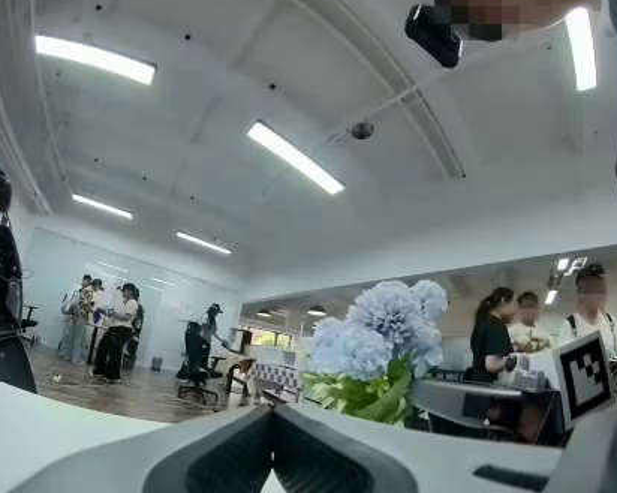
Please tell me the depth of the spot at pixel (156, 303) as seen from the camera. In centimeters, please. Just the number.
439.1
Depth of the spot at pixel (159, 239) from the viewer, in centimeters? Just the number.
487.3
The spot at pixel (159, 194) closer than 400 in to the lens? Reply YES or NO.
YES
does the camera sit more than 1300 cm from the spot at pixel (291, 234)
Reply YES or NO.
NO
